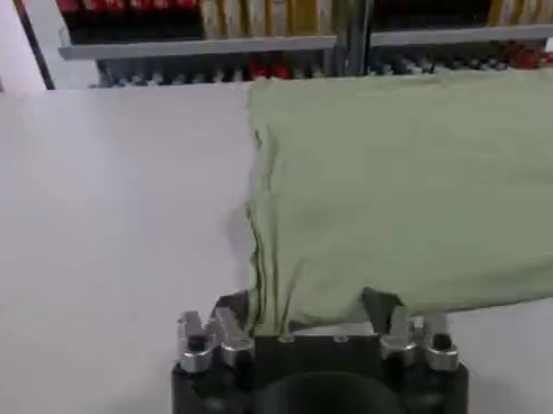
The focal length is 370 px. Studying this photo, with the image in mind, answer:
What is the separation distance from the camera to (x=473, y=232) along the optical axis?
0.911ft

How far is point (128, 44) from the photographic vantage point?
117.8 cm

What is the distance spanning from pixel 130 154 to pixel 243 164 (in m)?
0.130

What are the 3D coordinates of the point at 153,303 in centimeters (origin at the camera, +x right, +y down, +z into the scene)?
(-7.8, 6.2, 23.8)

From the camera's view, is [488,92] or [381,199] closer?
[381,199]

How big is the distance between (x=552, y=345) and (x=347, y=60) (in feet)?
3.765

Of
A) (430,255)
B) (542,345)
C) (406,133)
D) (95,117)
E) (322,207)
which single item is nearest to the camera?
(542,345)

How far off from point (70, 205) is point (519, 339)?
13.92 inches

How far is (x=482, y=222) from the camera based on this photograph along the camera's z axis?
288mm

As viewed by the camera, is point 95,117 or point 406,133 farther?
point 95,117

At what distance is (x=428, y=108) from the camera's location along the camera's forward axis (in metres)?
0.497

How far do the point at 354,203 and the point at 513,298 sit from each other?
135 millimetres

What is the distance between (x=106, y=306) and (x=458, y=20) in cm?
144.4

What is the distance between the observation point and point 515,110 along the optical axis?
48.2 centimetres

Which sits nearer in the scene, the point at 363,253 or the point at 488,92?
the point at 363,253

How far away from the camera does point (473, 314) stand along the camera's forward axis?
0.221 m

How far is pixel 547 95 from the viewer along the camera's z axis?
531 millimetres

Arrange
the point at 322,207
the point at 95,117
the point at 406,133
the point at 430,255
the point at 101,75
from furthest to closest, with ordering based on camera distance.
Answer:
the point at 101,75 → the point at 95,117 → the point at 406,133 → the point at 322,207 → the point at 430,255

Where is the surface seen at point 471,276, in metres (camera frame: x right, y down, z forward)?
(0.128, 0.045, 0.239)

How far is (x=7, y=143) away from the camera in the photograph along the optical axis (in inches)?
17.38

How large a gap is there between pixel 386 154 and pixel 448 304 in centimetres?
20.2

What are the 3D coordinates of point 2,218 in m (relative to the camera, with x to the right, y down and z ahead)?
(-0.232, 0.010, 0.318)

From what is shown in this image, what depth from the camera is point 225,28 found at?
1.209 meters
